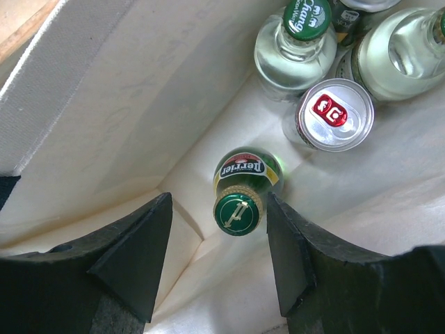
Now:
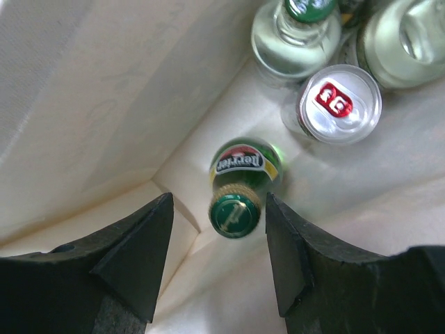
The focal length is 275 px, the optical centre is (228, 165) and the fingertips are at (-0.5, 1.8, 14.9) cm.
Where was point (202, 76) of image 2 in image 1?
[208, 88]
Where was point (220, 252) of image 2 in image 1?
[222, 256]
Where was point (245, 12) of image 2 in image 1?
[249, 31]
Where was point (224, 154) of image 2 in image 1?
[228, 161]
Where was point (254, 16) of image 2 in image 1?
[257, 34]
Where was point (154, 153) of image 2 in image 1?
[160, 161]
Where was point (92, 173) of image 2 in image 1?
[104, 176]
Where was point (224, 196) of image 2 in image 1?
[228, 196]
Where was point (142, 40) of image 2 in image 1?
[157, 54]
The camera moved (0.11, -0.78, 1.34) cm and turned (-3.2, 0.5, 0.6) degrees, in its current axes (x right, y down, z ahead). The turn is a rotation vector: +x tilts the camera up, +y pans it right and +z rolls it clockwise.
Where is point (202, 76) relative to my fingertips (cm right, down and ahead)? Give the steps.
Match in image 1: (208, 88)
Lens distortion: small
Without the rotation = (208, 88) rotated by (3.2, -0.5, -0.6) degrees = (204, 71)
Disparity in y = 71 - 76 = -5 px, too small to triangulate
Estimated depth ≈ 23.2 cm
Right of the camera = (x - centre x) · depth / focal length = (202 - 228) · 23.2 / 275 = -2.2 cm
Down from the camera = (y - centre y) · depth / focal length = (76 - 165) · 23.2 / 275 = -7.5 cm
Offset = (right, down, depth) - fingertips = (-2.2, -7.5, 23.2) - (-0.5, 1.8, 14.9) = (-1.7, -9.3, 8.3) cm
Is that point where the fingertips would close? no
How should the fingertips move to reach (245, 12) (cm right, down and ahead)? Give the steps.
Match in image 1: (249, 31)
Lens distortion: small
Without the rotation = (249, 31) rotated by (3.2, -0.5, -0.6) degrees = (246, 11)
Disparity in x = 246 - 245 = 1 px, too small to triangulate
Estimated depth ≈ 20.0 cm
Right of the camera ≈ 1.3 cm
Down from the camera ≈ -11.3 cm
Offset = (right, down, depth) - fingertips = (1.3, -11.3, 20.0) - (-0.5, 1.8, 14.9) = (1.8, -13.1, 5.1) cm
Is that point where the fingertips would close? no
